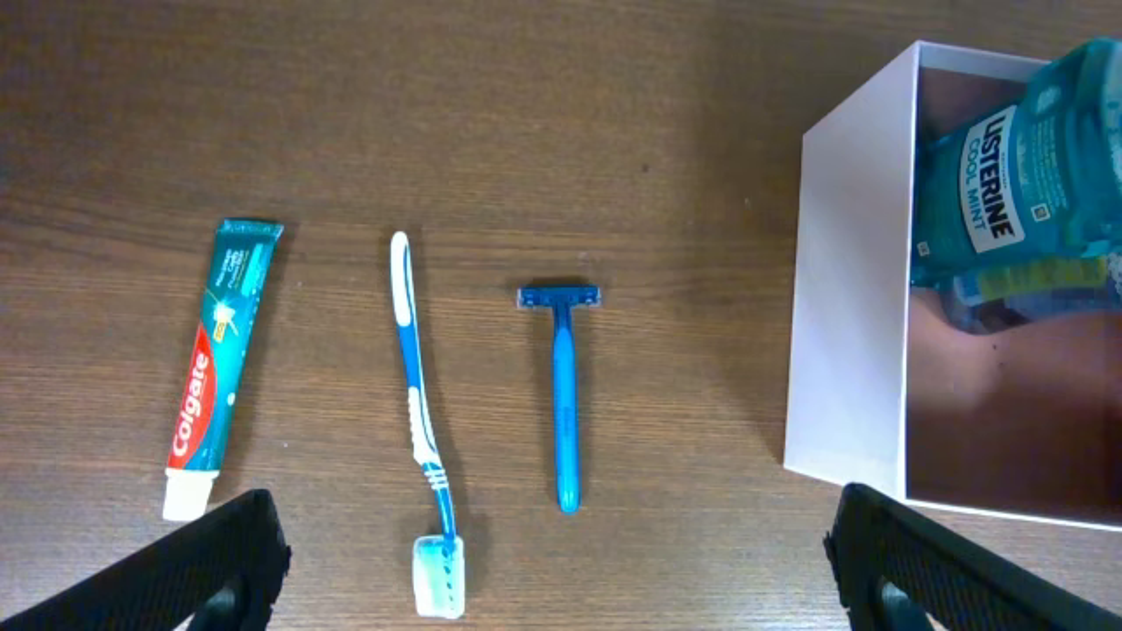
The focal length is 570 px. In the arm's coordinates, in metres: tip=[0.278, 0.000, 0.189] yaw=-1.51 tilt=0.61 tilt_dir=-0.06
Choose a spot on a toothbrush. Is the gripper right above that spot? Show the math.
Toothbrush: at (439, 549)
Going straight down, the gripper lands at: (528, 440)
Error right in the picture: about -0.042 m
Error up in the picture: about -0.051 m
Picture right, in the arm's axes = (cos(yaw), sin(yaw)) = (cos(-1.51), sin(-1.51)) = (0.061, -0.998)
Picture up, in the arm's axes = (-sin(yaw), cos(yaw)) = (0.998, 0.061)
Move = error right * picture right + error up * picture up = -0.042 * (0.061, -0.998) + (-0.051) * (0.998, 0.061) = (-0.053, 0.039) m
Target = tip + move = (0.278, 0.000) + (-0.053, 0.039) = (0.225, 0.039) m
Length of the move = sqrt((-0.053)^2 + 0.039^2) = 0.066 m
Lined up (within 0.02 m)? 0.066 >= 0.02, so no
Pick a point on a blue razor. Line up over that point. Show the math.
Blue razor: at (570, 297)
Going straight down, the gripper lands at: (528, 440)
Error right in the picture: about 0.020 m
Error up in the picture: about 0.073 m
Picture right, in the arm's axes = (cos(yaw), sin(yaw)) = (cos(-1.51), sin(-1.51)) = (0.061, -0.998)
Picture up, in the arm's axes = (-sin(yaw), cos(yaw)) = (0.998, 0.061)
Move = error right * picture right + error up * picture up = 0.020 * (0.061, -0.998) + 0.073 * (0.998, 0.061) = (0.074, -0.016) m
Target = tip + move = (0.278, 0.000) + (0.074, -0.016) = (0.352, -0.016) m
Length of the move = sqrt(0.074^2 + (-0.016)^2) = 0.076 m
Already lined up (within 0.02 m)? 0.076 >= 0.02, so no
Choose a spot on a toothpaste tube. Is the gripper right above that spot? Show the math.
Toothpaste tube: at (248, 237)
Going straight down, the gripper lands at: (528, 440)
Error right in the picture: about -0.142 m
Error up in the picture: about 0.100 m
Picture right, in the arm's axes = (cos(yaw), sin(yaw)) = (cos(-1.51), sin(-1.51)) = (0.061, -0.998)
Picture up, in the arm's axes = (-sin(yaw), cos(yaw)) = (0.998, 0.061)
Move = error right * picture right + error up * picture up = -0.142 * (0.061, -0.998) + 0.100 * (0.998, 0.061) = (0.091, 0.148) m
Target = tip + move = (0.278, 0.000) + (0.091, 0.148) = (0.369, 0.148) m
Length of the move = sqrt(0.091^2 + 0.148^2) = 0.174 m
Lined up (within 0.02 m)? 0.174 >= 0.02, so no
